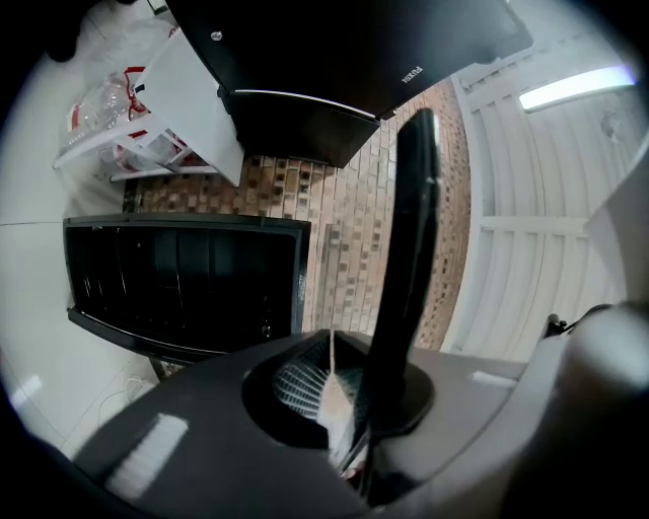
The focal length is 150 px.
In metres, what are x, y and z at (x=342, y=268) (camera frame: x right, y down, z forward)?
(0.082, 0.050, 0.790)

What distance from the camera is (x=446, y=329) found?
1.160 m

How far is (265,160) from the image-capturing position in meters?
0.612

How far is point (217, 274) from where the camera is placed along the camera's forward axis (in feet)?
1.885

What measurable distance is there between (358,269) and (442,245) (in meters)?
0.705

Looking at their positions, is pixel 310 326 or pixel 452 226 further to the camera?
pixel 452 226

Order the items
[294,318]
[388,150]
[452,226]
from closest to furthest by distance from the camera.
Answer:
[294,318], [388,150], [452,226]

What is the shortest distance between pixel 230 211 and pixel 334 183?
507 millimetres

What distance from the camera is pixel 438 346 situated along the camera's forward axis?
3.856 feet

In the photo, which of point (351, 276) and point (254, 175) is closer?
point (254, 175)

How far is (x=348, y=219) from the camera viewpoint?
2.481ft

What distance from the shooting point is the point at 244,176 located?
60.4 cm

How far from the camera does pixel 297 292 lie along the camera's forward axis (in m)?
0.368

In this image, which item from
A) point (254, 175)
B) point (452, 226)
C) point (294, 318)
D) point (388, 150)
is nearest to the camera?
point (294, 318)

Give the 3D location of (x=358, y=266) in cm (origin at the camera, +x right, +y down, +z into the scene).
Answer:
(17.2, 4.1, 81.1)

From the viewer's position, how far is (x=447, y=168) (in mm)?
876

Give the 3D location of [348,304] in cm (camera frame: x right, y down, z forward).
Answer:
(12.2, 26.0, 83.6)

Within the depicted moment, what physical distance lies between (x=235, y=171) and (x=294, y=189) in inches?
10.58

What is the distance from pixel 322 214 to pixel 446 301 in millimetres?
1236

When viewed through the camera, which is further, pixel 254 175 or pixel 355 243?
pixel 355 243

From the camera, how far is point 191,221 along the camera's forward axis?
270 mm

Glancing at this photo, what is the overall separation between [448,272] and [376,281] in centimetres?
69.6

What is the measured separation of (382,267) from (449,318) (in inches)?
39.62
